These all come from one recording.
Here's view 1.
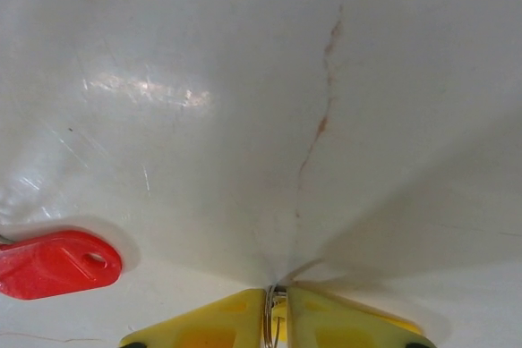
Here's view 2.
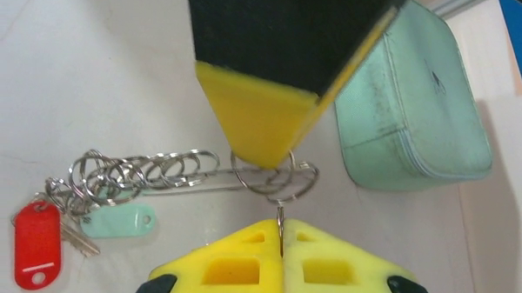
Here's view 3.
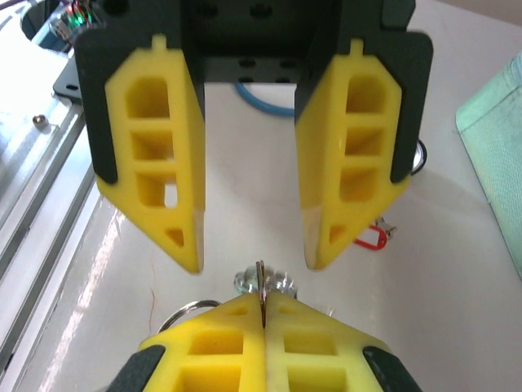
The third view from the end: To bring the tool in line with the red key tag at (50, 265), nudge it left.
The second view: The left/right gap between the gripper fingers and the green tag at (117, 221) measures 0.110 metres to the left.
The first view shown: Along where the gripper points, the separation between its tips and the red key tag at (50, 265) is 0.008 metres.
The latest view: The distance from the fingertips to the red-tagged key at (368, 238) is 0.219 metres.
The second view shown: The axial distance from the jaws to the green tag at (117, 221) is 0.104 metres.
